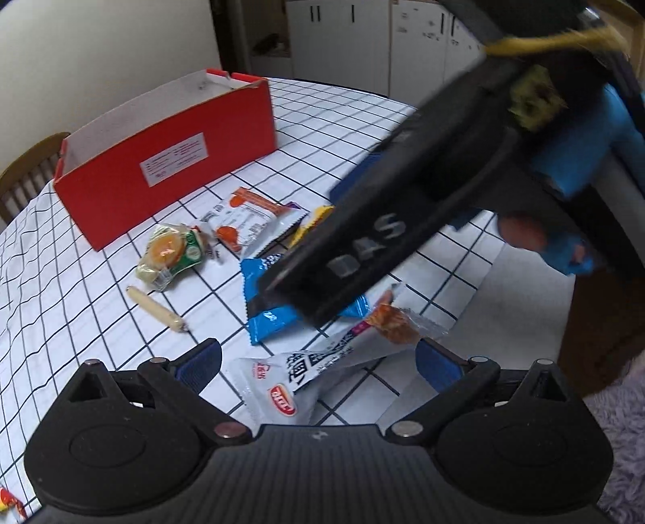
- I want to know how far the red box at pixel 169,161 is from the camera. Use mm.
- 297 mm
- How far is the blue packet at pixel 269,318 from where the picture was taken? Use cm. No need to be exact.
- 21 cm
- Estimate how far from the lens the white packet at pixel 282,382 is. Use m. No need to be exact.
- 0.16 m
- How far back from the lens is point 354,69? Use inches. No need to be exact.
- 77 in
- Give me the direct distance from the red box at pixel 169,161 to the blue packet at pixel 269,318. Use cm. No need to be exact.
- 22 cm
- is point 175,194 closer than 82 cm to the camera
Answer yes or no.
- yes
